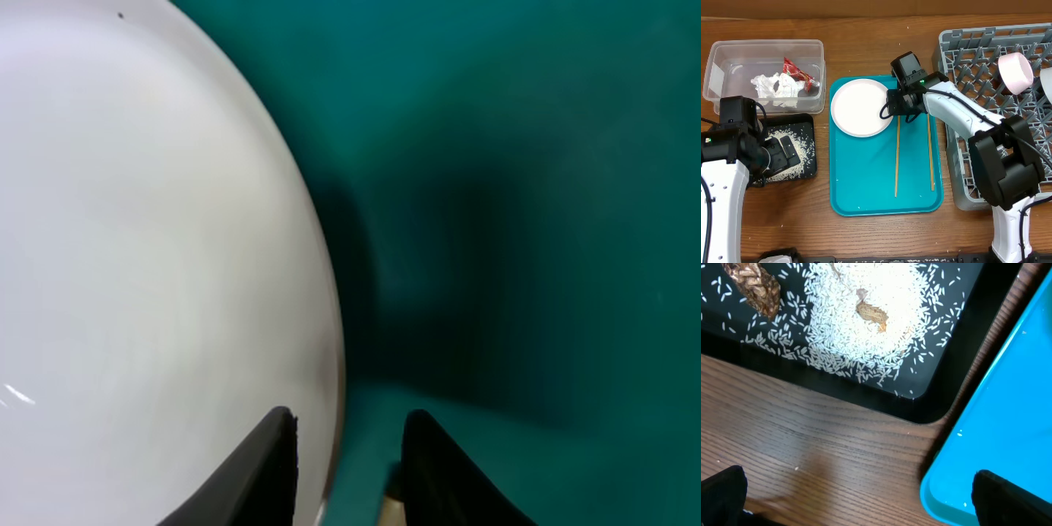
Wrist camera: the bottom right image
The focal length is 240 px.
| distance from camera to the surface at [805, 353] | 0.219 m |
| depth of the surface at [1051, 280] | 0.222 m |
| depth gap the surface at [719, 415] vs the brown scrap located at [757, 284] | 0.057 m |
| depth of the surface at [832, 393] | 0.205 m |
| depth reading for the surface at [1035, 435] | 0.273 m |
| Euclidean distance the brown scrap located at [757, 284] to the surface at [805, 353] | 0.068 m |
